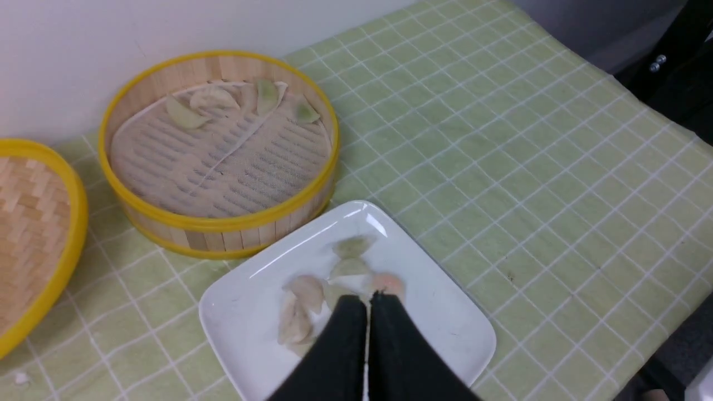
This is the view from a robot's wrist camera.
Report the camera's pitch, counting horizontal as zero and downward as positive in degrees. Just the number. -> 55
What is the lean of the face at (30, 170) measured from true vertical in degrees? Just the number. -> 60
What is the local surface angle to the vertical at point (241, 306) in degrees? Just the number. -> 78
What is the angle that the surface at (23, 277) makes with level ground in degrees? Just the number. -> 25
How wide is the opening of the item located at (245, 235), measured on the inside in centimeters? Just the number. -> 24.6
